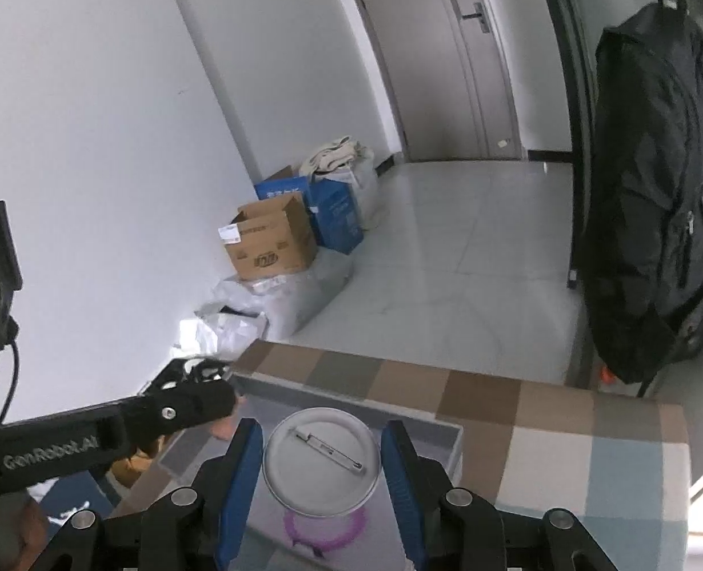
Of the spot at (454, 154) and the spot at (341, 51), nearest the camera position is the spot at (341, 51).
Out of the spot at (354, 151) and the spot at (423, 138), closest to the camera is the spot at (354, 151).
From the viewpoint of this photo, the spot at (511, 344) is 0.83 m away.
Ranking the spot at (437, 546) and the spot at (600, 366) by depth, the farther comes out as the spot at (600, 366).
